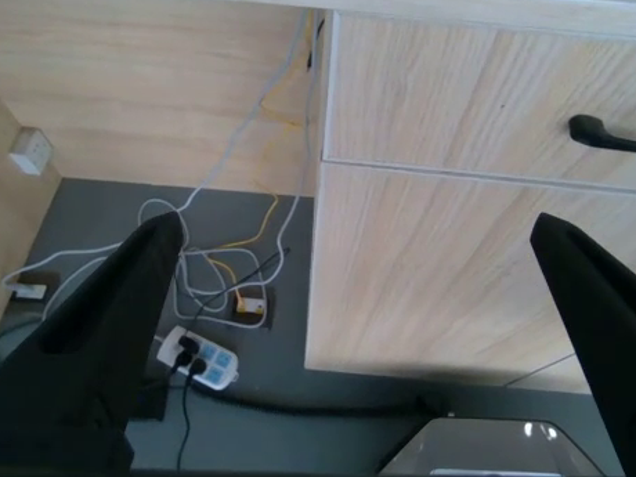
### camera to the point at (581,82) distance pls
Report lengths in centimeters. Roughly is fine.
approx. 26 centimeters

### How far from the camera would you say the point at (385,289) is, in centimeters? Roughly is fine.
approx. 55 centimeters

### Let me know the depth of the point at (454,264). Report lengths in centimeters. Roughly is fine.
approx. 48 centimeters

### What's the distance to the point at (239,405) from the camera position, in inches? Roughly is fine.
approx. 37 inches

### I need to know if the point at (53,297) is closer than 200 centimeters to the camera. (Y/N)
Y

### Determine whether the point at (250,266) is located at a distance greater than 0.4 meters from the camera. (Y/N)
Y

